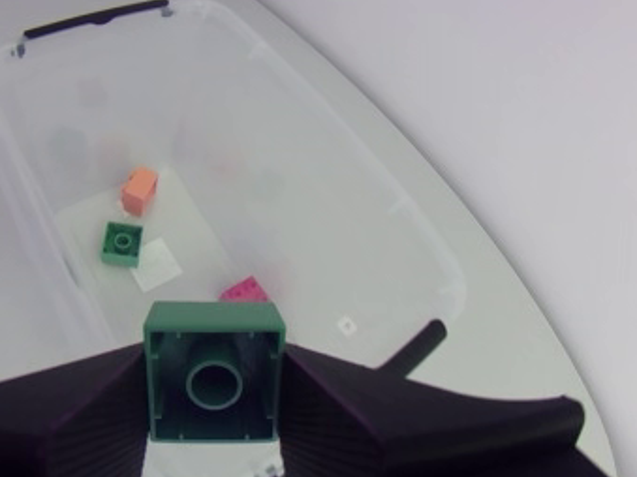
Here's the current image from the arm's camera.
A straight line from the container at x=19, y=186 to pixel x=566, y=87 would be 503 millimetres long.
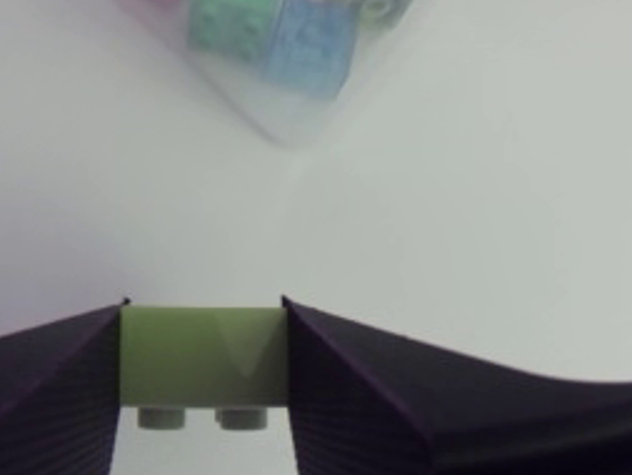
A straight line from pixel x=448, y=343 to the light-green brick at x=203, y=356 would be 133 millimetres long.
